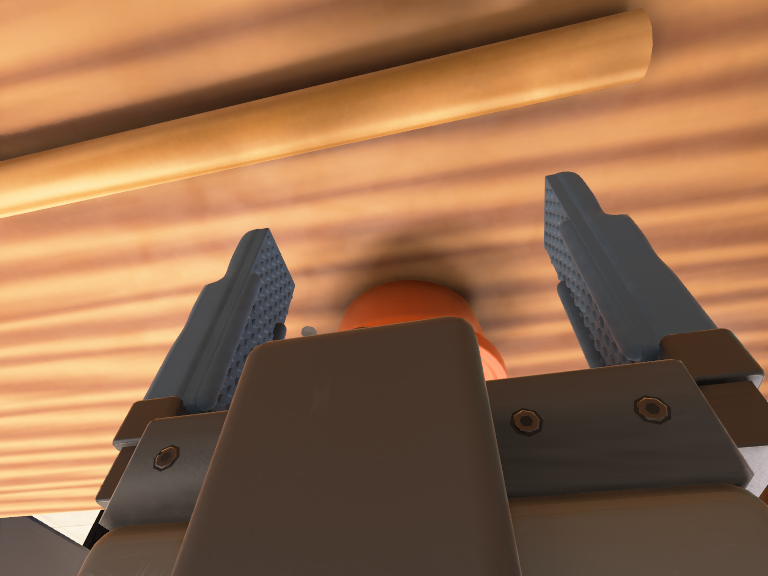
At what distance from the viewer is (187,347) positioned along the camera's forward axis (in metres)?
0.113

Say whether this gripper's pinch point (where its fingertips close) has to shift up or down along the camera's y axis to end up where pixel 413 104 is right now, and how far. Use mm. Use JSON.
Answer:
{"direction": "up", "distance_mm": 49}

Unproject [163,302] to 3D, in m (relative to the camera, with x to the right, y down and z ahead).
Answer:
(-0.132, 0.009, 0.261)

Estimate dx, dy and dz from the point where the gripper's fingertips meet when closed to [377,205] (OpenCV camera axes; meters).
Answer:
(-0.012, -0.022, 0.058)

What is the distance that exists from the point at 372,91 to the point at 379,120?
0.010 metres

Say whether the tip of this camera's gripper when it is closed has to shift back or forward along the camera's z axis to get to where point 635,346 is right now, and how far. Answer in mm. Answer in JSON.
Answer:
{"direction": "back", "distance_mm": 72}

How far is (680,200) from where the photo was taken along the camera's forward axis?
0.209 meters

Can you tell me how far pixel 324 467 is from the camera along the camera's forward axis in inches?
1.72

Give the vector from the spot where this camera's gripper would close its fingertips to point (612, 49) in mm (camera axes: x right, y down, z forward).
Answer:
(70, -63, -8)

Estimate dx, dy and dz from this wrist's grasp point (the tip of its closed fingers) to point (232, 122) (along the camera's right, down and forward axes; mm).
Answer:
(-68, -46, 14)

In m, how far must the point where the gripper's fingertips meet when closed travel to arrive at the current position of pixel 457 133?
0.064

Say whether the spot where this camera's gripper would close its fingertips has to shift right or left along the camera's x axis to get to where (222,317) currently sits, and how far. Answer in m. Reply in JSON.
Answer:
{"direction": "left", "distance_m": 0.053}

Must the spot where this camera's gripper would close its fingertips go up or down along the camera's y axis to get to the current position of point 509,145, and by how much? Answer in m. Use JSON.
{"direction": "up", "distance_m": 0.045}

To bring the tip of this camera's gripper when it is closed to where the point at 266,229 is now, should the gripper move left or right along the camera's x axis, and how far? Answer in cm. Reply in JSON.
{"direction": "left", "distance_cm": 5.0}

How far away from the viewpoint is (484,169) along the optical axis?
0.661 feet

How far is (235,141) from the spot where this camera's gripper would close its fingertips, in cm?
7.9

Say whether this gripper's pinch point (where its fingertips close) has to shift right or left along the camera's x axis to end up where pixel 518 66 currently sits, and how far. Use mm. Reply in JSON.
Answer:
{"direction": "right", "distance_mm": 39}

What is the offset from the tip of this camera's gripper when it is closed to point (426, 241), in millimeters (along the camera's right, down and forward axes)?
(14, -5, 71)

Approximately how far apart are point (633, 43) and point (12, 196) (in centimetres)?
25.5
